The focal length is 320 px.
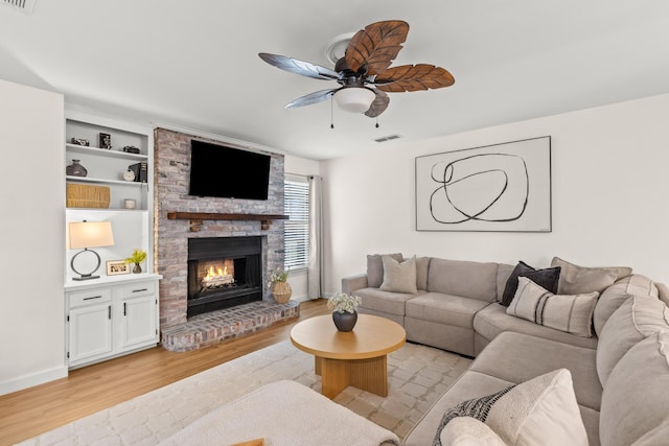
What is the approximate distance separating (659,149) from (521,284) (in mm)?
1787

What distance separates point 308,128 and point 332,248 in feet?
7.94

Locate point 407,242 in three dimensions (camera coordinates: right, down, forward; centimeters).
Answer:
(108, 29, 471)

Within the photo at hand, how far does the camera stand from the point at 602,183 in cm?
324

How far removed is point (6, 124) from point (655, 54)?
16.6 feet

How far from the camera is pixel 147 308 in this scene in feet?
11.4

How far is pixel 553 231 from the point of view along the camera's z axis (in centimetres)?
351

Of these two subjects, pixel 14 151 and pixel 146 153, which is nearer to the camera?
pixel 14 151

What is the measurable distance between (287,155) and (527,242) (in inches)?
145

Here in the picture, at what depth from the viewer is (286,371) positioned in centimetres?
296

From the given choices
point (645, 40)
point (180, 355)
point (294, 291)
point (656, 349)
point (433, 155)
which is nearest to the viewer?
point (656, 349)

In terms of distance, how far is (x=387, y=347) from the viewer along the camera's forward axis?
232 centimetres

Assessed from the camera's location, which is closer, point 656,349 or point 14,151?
point 656,349

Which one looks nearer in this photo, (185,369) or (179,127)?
(185,369)

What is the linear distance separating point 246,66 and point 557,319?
10.4 ft

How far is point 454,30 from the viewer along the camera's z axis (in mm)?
1928

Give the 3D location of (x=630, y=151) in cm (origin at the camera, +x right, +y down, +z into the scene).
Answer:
(288, -69, 309)

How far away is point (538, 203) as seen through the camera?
357 cm

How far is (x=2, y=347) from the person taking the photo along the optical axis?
8.53 ft

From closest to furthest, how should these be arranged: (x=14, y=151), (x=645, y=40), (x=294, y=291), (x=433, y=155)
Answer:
(x=645, y=40) → (x=14, y=151) → (x=433, y=155) → (x=294, y=291)

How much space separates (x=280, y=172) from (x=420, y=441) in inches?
170

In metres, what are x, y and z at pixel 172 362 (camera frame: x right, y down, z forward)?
(-1.61, 1.40, 3.17)

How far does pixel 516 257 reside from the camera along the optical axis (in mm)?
3760
